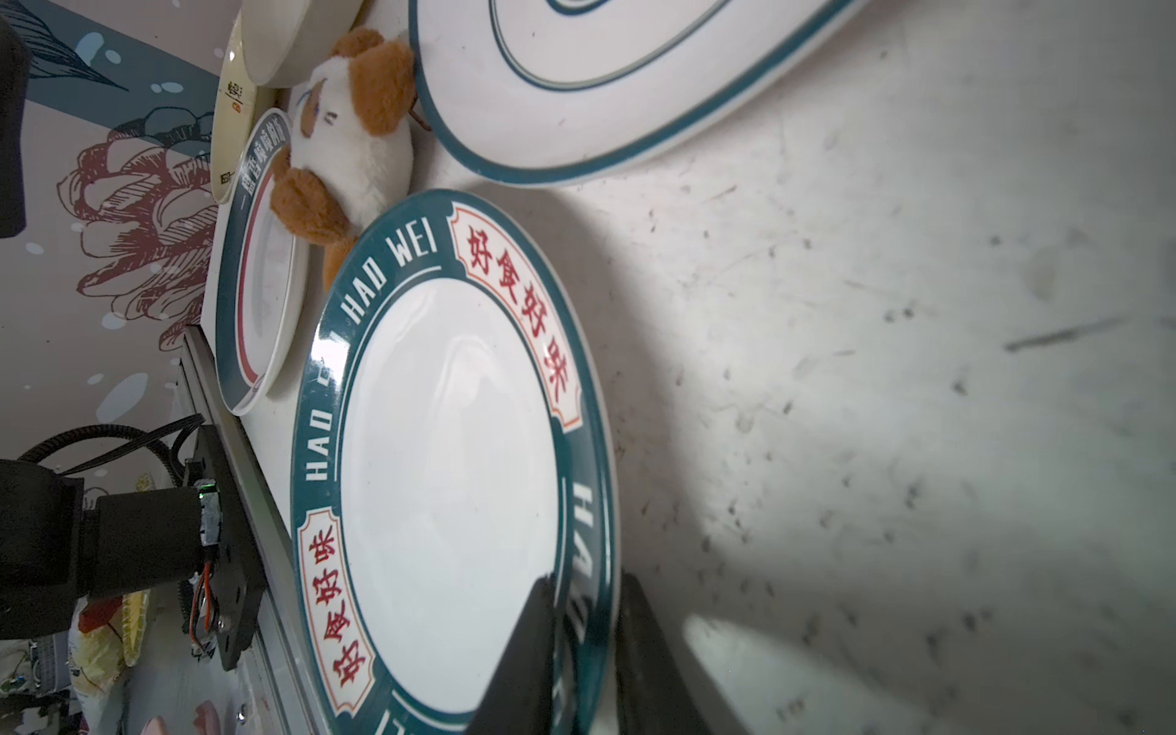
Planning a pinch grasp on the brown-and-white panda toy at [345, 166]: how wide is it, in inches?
2.0 in
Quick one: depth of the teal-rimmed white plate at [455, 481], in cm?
13.1 cm
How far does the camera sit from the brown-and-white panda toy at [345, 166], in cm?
14.5 cm
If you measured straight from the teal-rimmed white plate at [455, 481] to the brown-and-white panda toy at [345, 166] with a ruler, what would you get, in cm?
10.9 cm
